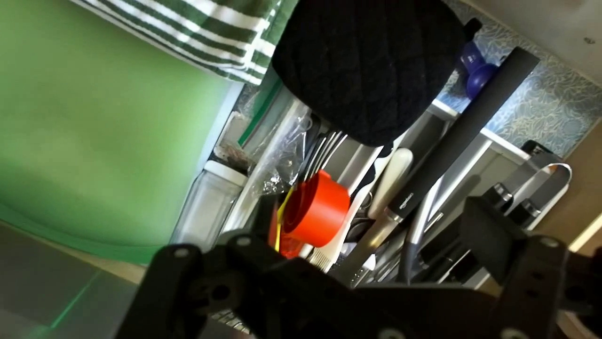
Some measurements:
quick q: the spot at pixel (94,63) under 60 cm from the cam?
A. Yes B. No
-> A
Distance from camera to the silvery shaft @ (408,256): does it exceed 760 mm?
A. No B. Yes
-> A
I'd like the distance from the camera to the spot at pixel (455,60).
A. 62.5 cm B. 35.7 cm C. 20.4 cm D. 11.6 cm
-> B
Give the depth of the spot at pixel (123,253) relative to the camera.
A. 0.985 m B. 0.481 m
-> B
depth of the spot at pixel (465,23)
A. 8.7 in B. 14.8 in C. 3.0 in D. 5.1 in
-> B
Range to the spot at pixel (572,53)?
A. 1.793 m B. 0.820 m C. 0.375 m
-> C
